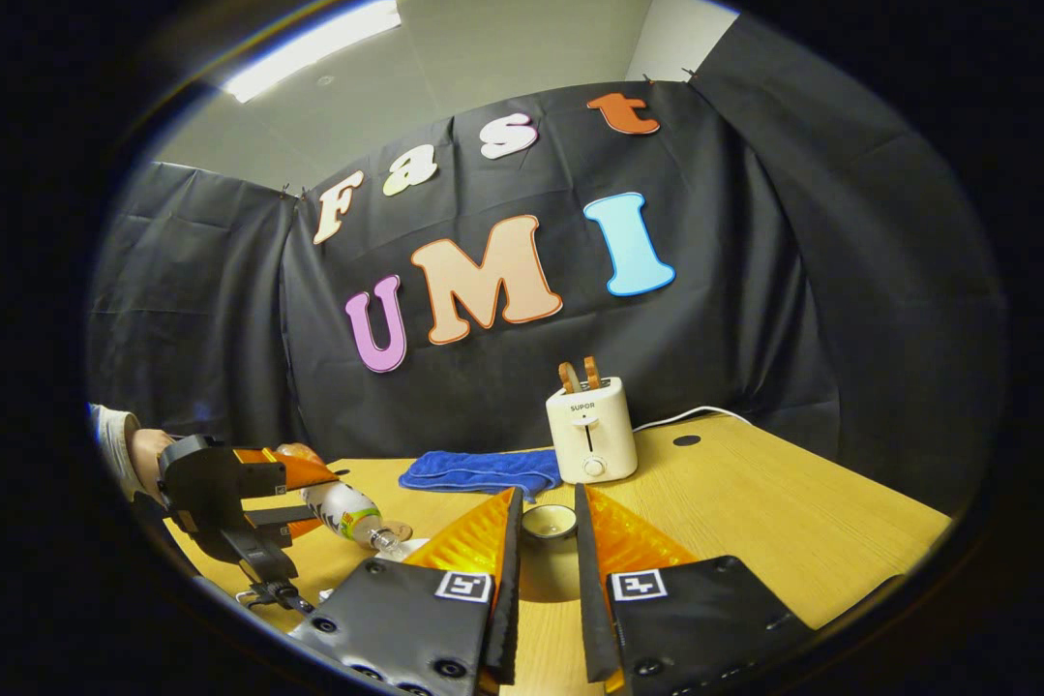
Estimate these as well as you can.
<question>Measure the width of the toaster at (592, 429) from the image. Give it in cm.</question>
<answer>Approximately 12.3 cm.</answer>
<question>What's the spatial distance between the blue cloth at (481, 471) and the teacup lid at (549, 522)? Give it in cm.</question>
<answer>About 44.8 cm apart.</answer>
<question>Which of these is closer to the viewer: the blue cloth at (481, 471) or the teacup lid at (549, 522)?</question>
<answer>That's the teacup lid.</answer>
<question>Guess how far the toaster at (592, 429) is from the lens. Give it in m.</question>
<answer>It's 0.450 m away.</answer>
